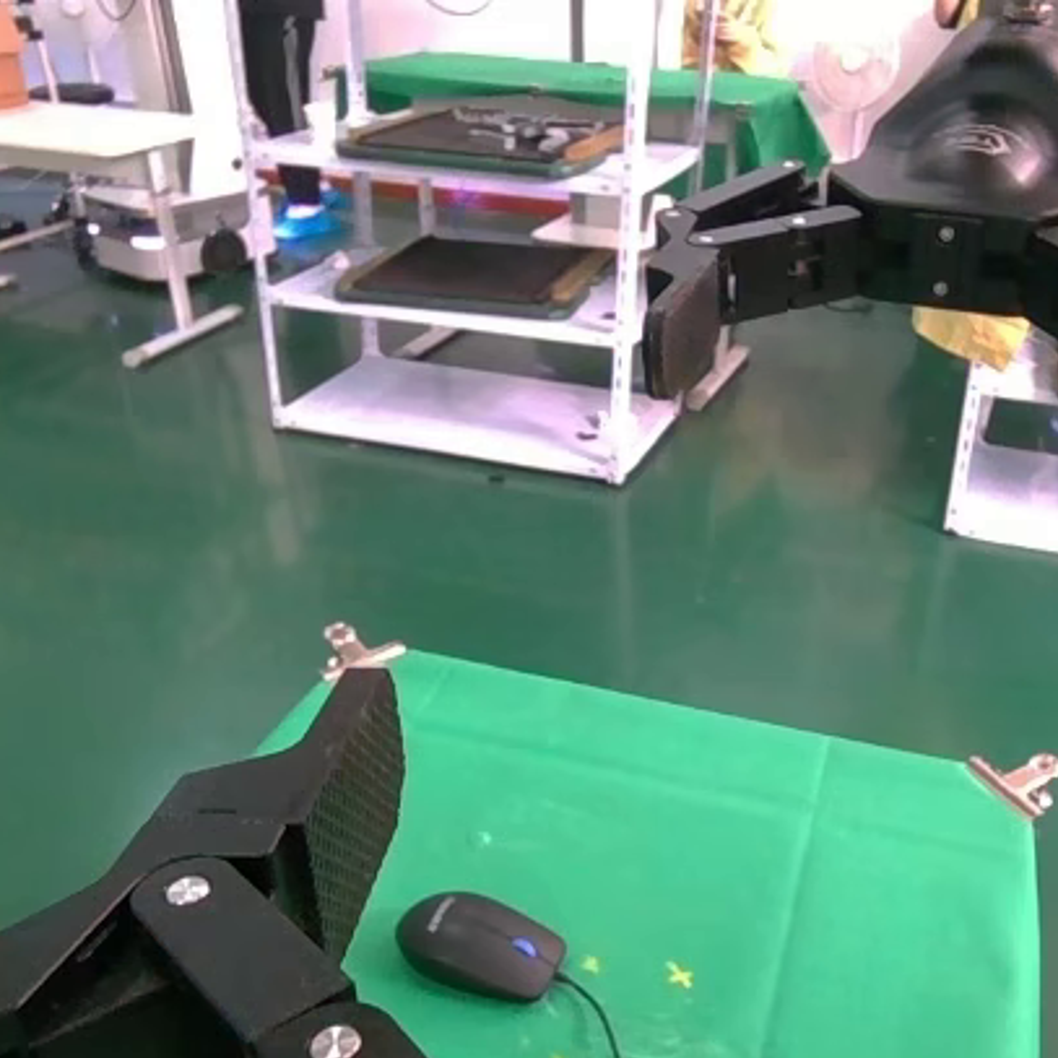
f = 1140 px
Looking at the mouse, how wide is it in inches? 2.1
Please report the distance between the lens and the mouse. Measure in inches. 25.8
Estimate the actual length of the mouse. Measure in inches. 3.7
